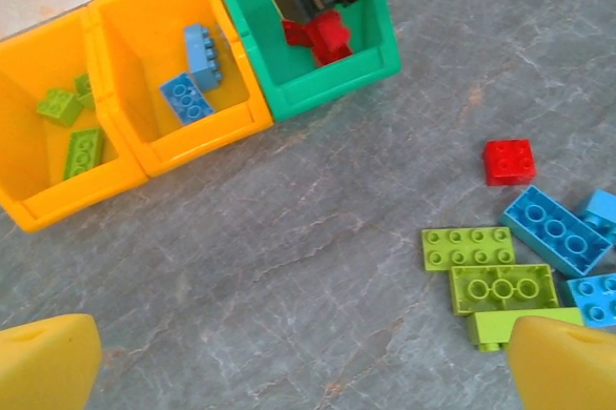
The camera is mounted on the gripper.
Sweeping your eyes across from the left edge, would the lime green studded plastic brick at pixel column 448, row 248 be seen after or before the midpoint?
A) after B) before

A)

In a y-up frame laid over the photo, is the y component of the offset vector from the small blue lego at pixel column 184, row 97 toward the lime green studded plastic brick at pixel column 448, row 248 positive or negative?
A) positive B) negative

B)

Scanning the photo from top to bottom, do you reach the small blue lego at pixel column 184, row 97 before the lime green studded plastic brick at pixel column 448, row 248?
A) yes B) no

A)

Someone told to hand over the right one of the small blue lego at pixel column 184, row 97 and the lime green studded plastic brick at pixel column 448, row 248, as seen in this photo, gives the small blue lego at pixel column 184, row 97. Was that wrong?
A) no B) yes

B)

